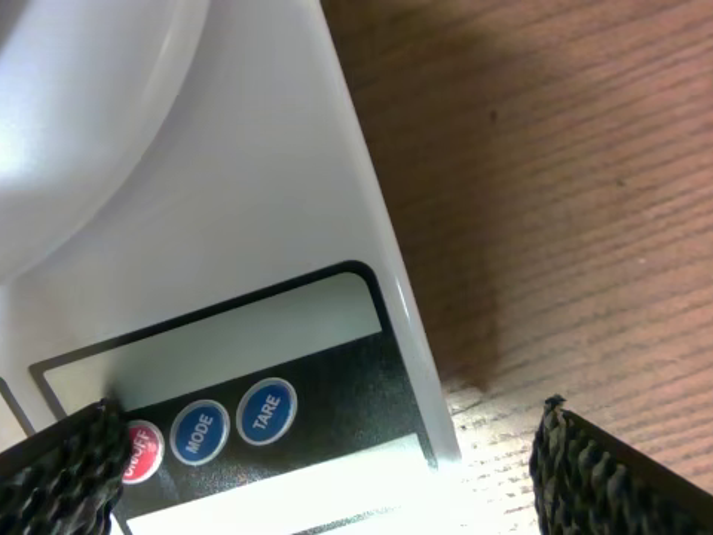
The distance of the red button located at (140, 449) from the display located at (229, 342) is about 3.0 centimeters.
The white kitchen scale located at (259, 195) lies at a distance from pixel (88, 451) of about 5.5 centimeters.
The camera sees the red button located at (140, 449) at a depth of 9.5 centimeters.
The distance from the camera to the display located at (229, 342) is 9.1 centimeters.
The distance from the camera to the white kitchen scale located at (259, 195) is 8.5 centimeters.
